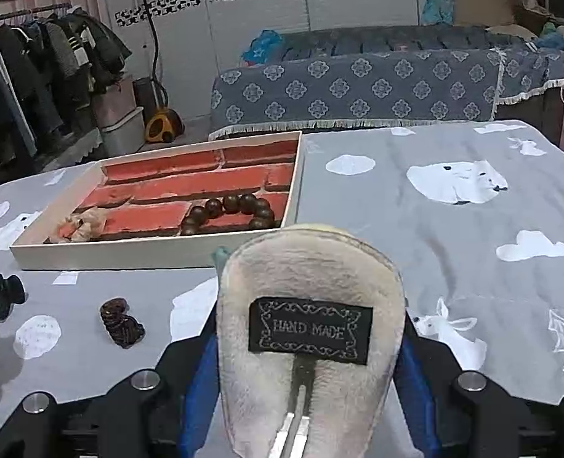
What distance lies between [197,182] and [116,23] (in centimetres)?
361.6

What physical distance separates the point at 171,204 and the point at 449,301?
1.091 ft

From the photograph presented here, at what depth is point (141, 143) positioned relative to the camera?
122.98 inches

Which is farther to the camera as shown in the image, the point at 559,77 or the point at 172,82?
the point at 172,82

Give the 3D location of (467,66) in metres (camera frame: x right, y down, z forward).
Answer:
(0.780, -0.690, 1.371)

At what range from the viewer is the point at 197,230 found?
371 mm

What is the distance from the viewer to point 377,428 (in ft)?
0.584

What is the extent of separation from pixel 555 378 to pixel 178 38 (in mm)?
3754

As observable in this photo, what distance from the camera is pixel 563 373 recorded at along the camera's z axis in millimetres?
169

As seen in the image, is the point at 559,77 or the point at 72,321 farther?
the point at 559,77

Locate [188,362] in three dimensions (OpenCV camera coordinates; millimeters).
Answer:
(-23, 32, 85)

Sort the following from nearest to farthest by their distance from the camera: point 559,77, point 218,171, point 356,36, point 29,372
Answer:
1. point 29,372
2. point 218,171
3. point 559,77
4. point 356,36

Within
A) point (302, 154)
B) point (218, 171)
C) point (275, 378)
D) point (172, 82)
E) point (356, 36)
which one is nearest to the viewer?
point (275, 378)

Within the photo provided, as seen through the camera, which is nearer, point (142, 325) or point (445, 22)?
point (142, 325)

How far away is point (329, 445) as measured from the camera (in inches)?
3.65

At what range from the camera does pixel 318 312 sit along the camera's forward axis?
0.318 ft

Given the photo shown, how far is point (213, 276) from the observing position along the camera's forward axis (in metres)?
0.321

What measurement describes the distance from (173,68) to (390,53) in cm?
258.6

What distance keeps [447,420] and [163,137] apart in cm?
337.7

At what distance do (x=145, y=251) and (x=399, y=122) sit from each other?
1.428m

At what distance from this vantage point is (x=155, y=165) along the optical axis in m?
0.547

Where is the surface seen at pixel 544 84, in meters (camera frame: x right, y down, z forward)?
(1.201, -0.658, 1.349)

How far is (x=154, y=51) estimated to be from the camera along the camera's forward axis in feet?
10.133
